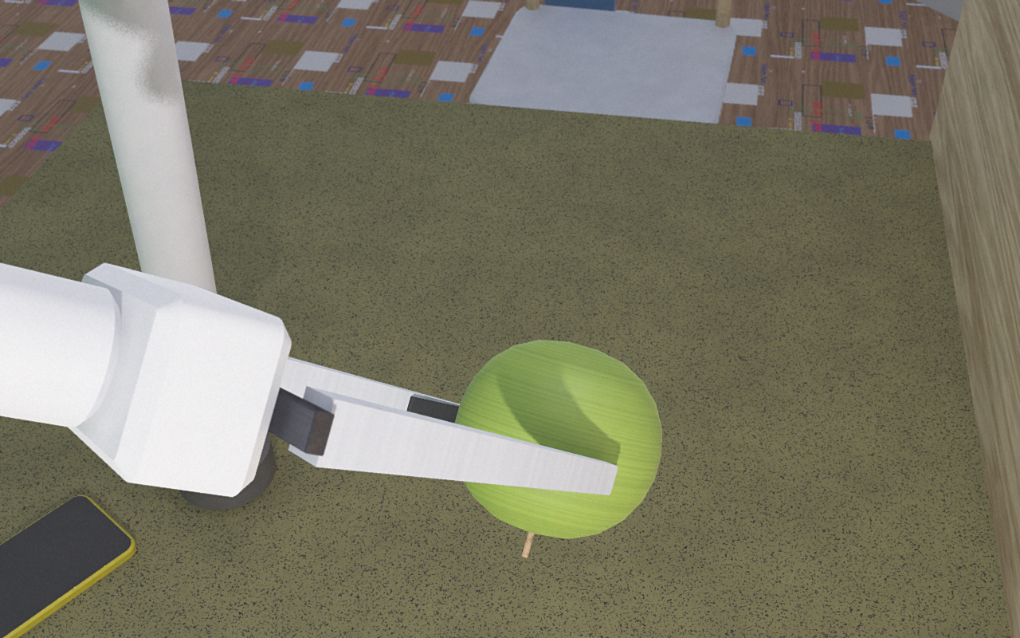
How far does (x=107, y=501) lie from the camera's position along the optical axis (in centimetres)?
83.5

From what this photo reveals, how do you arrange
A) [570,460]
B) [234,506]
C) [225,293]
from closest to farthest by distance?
[570,460] < [234,506] < [225,293]

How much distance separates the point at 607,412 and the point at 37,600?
1.756 ft

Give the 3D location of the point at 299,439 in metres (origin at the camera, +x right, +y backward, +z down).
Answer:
(-0.056, -0.297, 0.032)

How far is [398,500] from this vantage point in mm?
830

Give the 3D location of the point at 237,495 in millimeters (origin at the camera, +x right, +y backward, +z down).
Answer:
(-198, -817, 128)

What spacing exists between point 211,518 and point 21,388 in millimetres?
550

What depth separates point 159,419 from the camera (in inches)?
11.43

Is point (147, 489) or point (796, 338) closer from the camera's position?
point (147, 489)

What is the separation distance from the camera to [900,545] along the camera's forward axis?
0.790 metres

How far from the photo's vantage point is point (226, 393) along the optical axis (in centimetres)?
30.0

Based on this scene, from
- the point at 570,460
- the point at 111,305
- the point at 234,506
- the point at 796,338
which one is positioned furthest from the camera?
the point at 796,338

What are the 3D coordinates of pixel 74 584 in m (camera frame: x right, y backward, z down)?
(-0.297, -0.769, 0.181)

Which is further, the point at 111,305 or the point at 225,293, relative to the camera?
the point at 225,293

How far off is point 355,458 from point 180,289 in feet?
0.224

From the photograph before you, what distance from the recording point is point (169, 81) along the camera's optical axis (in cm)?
59.5

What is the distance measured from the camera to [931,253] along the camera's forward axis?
1.042 metres

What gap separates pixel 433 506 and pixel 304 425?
540mm

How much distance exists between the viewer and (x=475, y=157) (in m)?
1.181

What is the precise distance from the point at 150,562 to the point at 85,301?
536 millimetres

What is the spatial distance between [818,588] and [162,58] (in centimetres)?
53.3

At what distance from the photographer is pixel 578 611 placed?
2.474 feet

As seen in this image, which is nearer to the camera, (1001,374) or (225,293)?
(1001,374)
